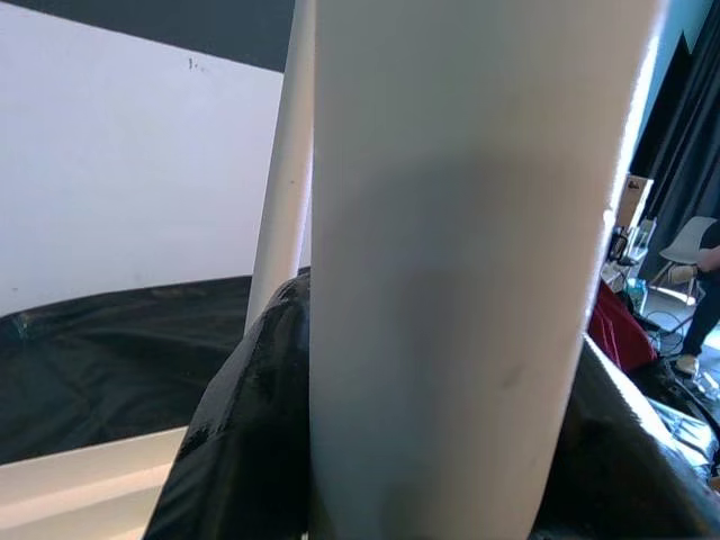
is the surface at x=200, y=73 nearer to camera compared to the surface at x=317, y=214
No
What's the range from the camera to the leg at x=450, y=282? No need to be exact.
I'd estimate 55 mm.
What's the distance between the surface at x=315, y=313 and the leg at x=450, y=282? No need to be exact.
Roughly 17 mm.
